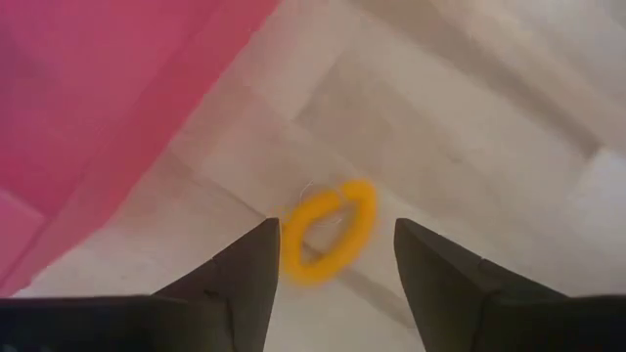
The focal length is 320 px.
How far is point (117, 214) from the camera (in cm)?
16.1
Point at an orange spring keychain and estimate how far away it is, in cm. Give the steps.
Position in the image: (357, 192)
Opposite edges: (306, 200), (354, 260)
Span in pixels = √((354 − 306)² + (260 − 200)²) = 77 px
Physical span ≈ 4.5 cm
Distance = focal length × physical span / span in pixels = 320 × 4.5 / 77 = 18.7 cm
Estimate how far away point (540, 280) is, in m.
0.20
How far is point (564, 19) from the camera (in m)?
0.19
